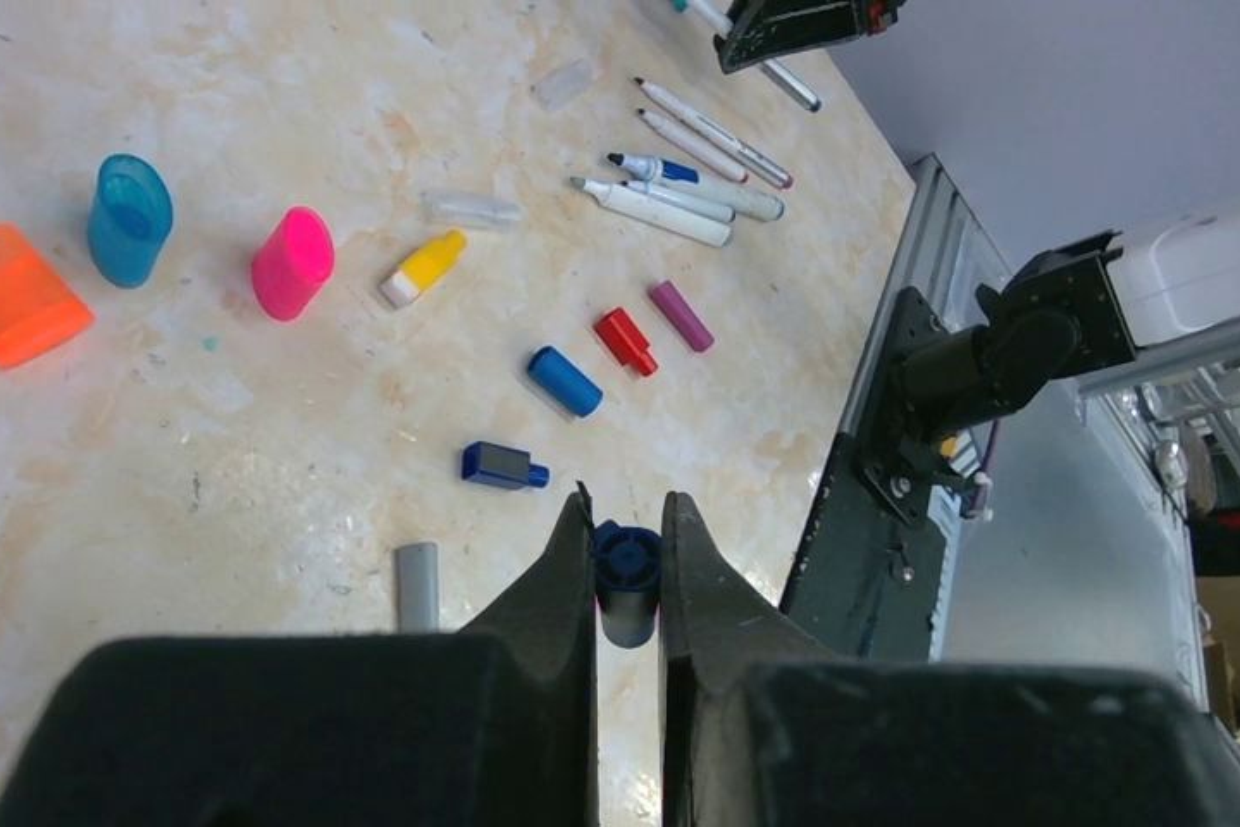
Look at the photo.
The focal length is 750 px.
Prompt: Tell me how wide the pink cap near <293, 266> is.
Response: About 22 mm.

Prompt: Depth comparison between the pink cap near <293, 266> and the small dark blue pen cap near <557, 374>: which is farther?
Response: The small dark blue pen cap.

Prompt: Camera-to-magenta cap near <663, 293> range?
Response: About 371 mm.

